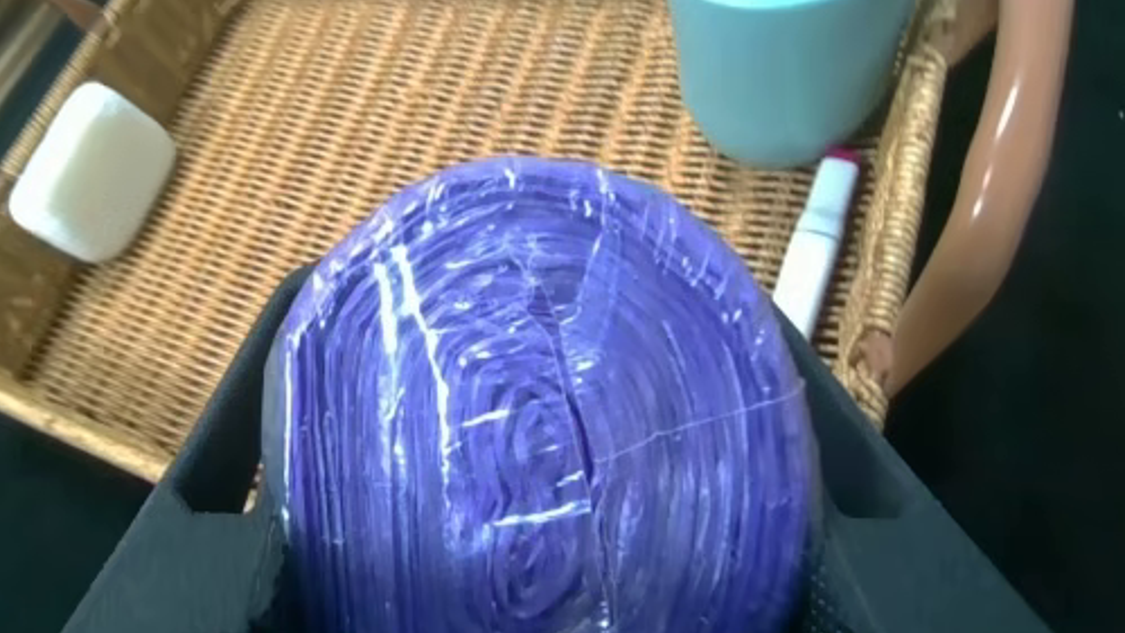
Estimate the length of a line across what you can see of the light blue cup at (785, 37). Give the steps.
Physical size ≈ 6.7 cm
Opposite edges: (675, 37), (902, 37)
Size in the image = 902 − 675 = 227 px
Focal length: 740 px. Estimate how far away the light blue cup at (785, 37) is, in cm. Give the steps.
Depth = focal length × physical size ÷ size in the image = 740 × 6.7 ÷ 227 = 21.8 cm
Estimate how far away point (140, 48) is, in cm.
40.8
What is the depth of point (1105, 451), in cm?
21.8
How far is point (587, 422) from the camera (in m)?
0.085
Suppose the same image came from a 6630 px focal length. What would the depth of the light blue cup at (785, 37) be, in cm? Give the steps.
Depth = focal length × physical size ÷ size in the image = 6630 × 6.7 ÷ 227 = 195.7 cm
